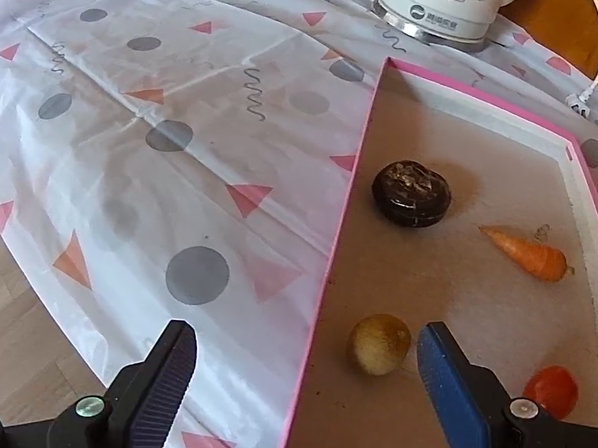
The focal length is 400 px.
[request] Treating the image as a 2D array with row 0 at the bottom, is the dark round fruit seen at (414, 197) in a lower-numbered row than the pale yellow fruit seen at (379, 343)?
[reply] No
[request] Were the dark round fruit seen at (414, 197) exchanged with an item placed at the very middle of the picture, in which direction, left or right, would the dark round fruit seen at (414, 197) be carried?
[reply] Left
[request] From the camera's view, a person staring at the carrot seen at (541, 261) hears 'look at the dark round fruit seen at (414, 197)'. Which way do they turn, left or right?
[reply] Left
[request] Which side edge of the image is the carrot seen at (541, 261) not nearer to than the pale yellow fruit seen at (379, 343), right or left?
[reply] Left
